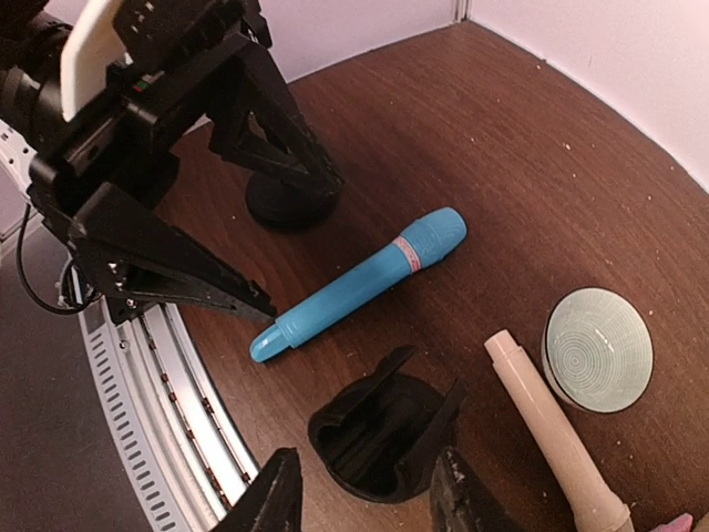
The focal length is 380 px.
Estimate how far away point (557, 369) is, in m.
0.280
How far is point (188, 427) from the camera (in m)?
0.308
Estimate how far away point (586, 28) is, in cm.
47.4
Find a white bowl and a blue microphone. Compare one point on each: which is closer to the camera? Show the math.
White bowl: pixel (596, 344), depth ≈ 29.6 cm
Blue microphone: pixel (437, 233), depth ≈ 34.6 cm
Depths: 29.6 < 34.6
Closer to the camera: white bowl
